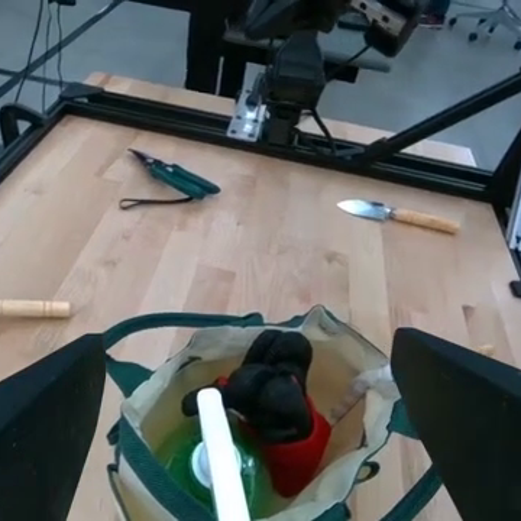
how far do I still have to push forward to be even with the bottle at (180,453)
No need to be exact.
Only counting the approach direction, the bottle at (180,453) is forward of the fingertip plane by 13 cm.

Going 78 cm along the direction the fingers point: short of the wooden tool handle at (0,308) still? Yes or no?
No

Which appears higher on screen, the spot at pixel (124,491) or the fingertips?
The fingertips are higher in the picture.

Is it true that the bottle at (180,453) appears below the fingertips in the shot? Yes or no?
Yes.

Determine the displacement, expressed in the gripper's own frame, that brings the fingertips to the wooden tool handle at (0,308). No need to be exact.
In the end effector's frame, the offset from the fingertips to the wooden tool handle at (0,308) is 22 cm left, 15 cm down and 34 cm forward.

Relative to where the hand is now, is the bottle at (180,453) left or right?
The bottle at (180,453) lies to the gripper's left.

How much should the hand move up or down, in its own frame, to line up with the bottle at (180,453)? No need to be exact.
The up/down move of the end effector in its own frame that lines it up with the bottle at (180,453) is 15 cm down.

